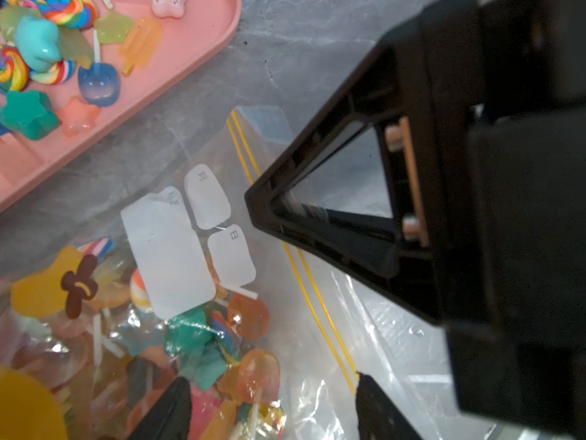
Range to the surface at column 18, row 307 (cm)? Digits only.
10.5

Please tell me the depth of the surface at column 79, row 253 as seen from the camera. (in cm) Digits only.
11.6

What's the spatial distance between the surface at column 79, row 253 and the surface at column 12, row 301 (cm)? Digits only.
2.8

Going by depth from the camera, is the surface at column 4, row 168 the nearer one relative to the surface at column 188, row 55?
yes

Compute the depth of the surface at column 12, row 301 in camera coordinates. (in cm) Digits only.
10.5

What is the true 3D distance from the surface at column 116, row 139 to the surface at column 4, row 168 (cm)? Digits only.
5.2

